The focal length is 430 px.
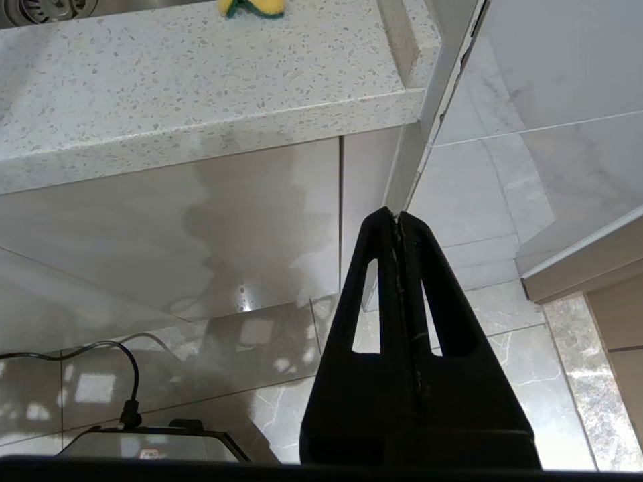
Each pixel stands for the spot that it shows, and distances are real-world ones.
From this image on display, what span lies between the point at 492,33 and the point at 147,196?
0.281m

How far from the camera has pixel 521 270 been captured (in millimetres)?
848

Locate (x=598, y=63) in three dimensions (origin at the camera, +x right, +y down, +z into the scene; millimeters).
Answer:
(171, -110, 252)

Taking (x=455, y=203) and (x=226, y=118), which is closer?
(x=226, y=118)

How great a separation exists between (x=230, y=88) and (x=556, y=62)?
0.196 m

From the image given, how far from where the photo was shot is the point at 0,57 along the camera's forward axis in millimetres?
283

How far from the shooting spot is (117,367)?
3.074ft

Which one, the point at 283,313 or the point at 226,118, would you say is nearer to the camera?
the point at 226,118

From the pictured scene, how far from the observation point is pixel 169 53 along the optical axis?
0.916 feet

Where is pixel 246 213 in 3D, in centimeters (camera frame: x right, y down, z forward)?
(-7.3, -2.7, 43.4)

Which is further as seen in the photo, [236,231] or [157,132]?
[236,231]

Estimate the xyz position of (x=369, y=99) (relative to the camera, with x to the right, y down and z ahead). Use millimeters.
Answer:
(30, -88, 266)

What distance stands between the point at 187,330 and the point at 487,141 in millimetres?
798

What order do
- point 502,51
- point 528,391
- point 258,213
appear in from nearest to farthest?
point 502,51 < point 258,213 < point 528,391

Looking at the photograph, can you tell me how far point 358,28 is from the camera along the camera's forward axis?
0.279 metres

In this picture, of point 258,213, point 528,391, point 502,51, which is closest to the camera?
point 502,51

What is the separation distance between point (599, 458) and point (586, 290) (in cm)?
37.8

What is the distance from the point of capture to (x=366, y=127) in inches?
11.39

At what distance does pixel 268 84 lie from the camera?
0.269m

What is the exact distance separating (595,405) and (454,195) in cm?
77.1

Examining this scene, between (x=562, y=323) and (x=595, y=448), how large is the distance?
10.54 inches

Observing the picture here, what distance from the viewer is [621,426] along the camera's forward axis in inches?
34.26

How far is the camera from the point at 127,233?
43.0 cm
